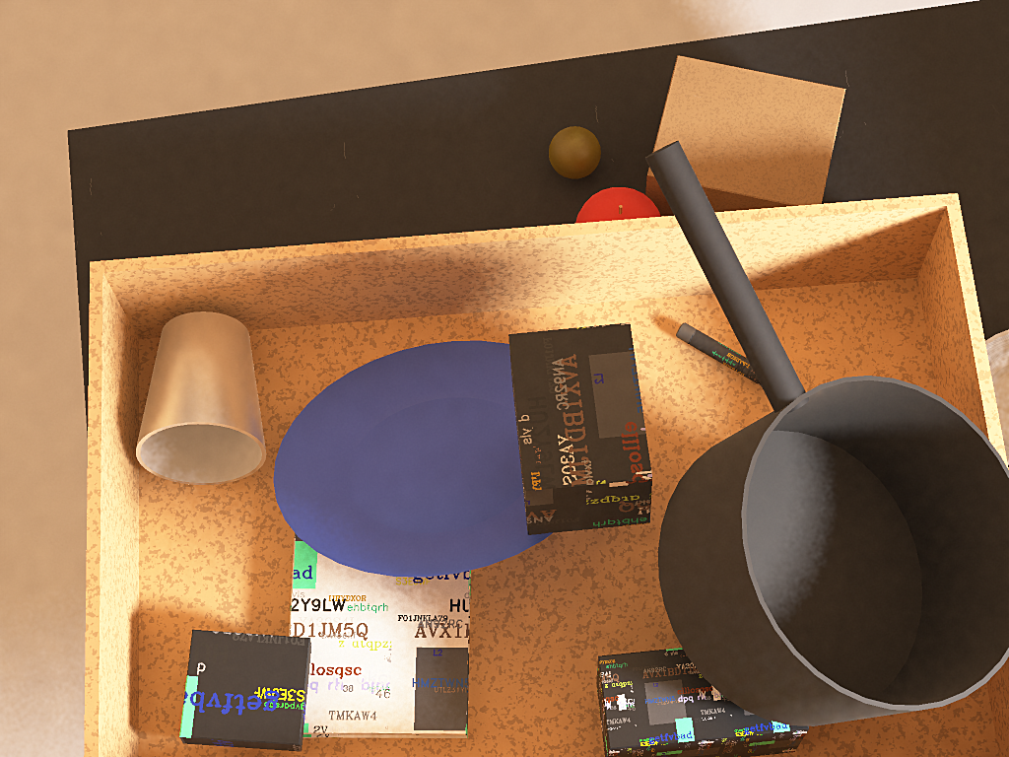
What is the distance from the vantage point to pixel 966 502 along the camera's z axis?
117.5 cm

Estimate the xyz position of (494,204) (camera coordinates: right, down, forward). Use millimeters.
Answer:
(-8, -133, 1422)

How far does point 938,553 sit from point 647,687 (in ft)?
0.684

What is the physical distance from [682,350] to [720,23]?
1250 mm

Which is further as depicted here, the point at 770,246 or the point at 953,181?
the point at 953,181

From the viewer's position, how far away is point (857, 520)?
1.218 m

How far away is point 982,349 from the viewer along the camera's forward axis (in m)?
1.236

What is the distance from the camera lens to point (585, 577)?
1.307 meters

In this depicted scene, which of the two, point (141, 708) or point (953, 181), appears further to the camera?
point (953, 181)

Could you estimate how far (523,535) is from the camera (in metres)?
1.218

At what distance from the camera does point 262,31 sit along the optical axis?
2537 millimetres

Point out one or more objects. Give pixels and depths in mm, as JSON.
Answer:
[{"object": "pot", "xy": [832, 529], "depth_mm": 1209}, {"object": "cup", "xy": [206, 392], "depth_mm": 1278}]

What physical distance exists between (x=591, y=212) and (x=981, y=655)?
0.435m

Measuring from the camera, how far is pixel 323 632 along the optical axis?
1.280 metres

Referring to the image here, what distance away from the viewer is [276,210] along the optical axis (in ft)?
4.676

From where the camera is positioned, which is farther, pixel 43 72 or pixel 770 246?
pixel 43 72

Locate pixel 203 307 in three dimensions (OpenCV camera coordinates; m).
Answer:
(-0.217, -0.052, 1.341)

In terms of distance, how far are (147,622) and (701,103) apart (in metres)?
0.549
